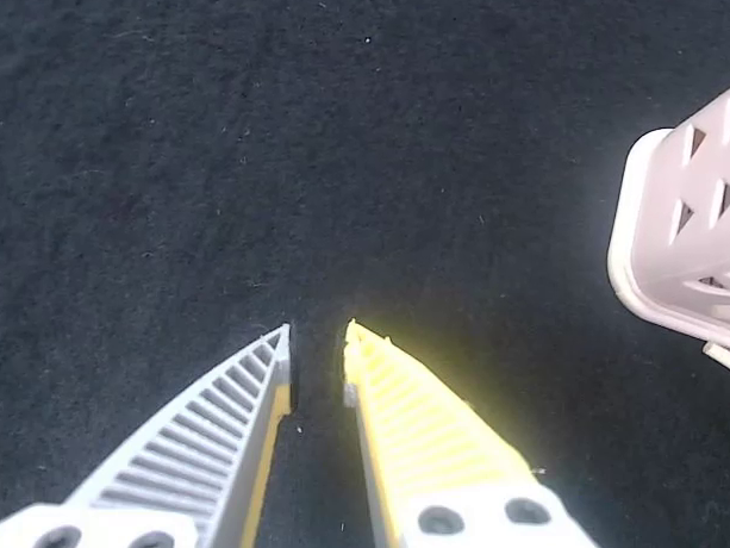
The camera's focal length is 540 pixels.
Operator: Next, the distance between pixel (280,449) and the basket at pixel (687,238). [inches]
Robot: 5.2
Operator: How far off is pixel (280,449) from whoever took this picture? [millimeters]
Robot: 160
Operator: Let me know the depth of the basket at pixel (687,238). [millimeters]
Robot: 159
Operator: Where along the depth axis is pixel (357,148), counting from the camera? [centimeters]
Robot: 18.4
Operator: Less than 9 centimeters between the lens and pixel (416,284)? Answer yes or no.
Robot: no
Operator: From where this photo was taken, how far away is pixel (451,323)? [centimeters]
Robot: 17.7
